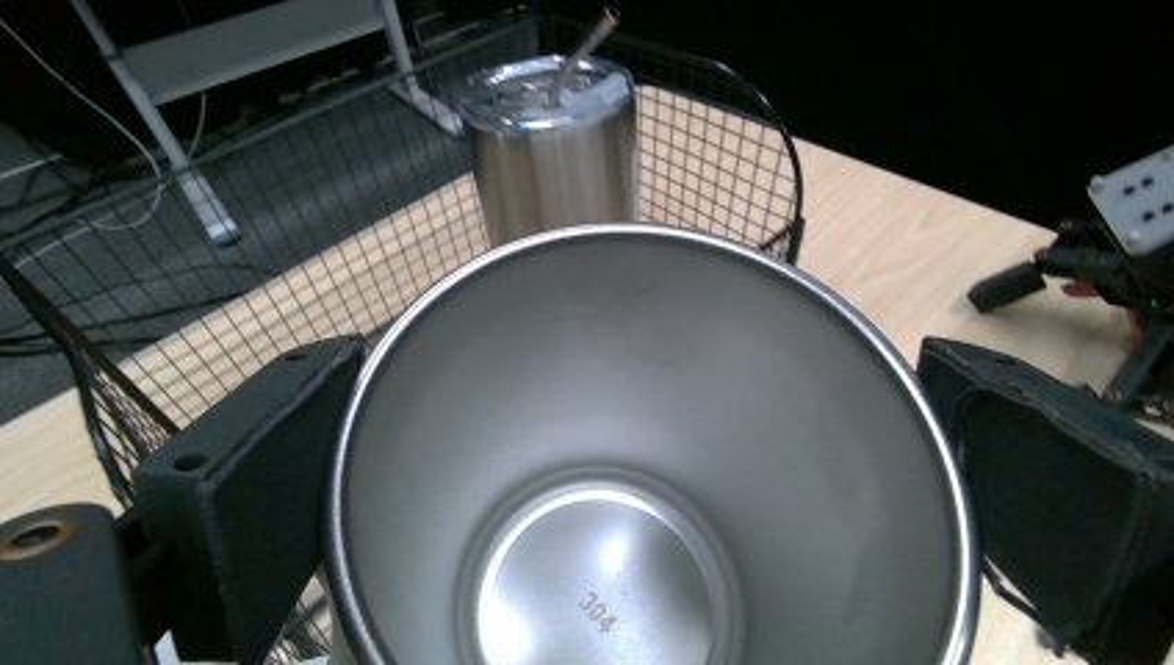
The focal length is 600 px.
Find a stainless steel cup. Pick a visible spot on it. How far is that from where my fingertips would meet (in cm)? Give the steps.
Where the fingertips would meet: at (638, 372), depth ≈ 11.4 cm
Stainless steel cup: at (552, 148), depth ≈ 26.9 cm
Forward = object depth - fingertip depth = 26.9 - 11.4 = 15.5 cm
Right of the fingertips ≈ -2.5 cm
Down from the fingertips ≈ -9.0 cm
Distance = √(forward² + right² + down²) = √(15.5² + (-2.5)² + (-9.0)²) = 18.1 cm
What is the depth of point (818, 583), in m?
0.092
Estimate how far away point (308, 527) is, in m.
0.076
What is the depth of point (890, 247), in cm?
46.7
